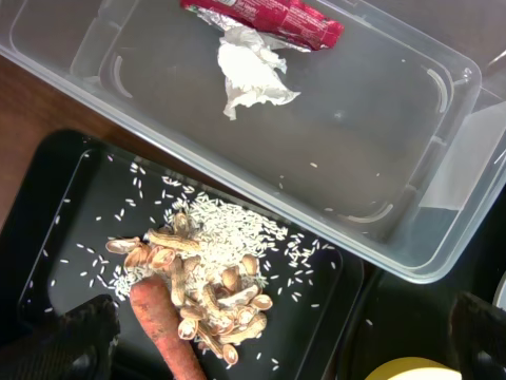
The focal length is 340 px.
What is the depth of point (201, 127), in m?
0.300
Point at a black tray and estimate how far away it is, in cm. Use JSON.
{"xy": [10, 302], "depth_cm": 29.0}
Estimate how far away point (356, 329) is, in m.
0.287
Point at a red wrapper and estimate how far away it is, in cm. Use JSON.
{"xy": [284, 17], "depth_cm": 29.5}
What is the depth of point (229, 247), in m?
0.295
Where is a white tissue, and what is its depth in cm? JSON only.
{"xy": [249, 61], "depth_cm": 25.9}
